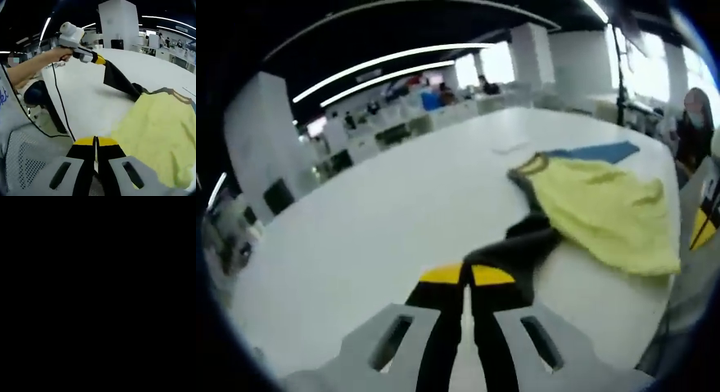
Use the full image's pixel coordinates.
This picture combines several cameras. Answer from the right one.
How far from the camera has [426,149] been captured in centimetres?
73.5

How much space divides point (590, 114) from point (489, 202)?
479.6cm

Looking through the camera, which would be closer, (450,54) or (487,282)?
(487,282)

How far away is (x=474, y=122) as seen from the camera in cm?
99.7

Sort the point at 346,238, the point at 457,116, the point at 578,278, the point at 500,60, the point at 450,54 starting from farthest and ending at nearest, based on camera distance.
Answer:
the point at 450,54 > the point at 500,60 > the point at 457,116 > the point at 346,238 > the point at 578,278

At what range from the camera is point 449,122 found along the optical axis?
230.4cm

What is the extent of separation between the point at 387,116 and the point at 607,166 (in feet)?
7.54

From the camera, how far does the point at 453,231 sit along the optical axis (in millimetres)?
310

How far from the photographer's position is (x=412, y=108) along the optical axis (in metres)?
2.14

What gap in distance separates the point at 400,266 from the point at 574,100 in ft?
16.80

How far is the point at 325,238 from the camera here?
35.2 cm

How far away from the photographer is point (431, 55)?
15.169ft

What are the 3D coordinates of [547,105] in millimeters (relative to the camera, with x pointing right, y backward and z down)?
(1672, -2933, -1758)

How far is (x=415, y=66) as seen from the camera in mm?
4632

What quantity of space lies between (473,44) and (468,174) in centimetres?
581.2

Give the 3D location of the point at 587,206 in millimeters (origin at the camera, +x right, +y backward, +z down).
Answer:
(237, -275, 30)

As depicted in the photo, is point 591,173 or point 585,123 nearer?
point 591,173
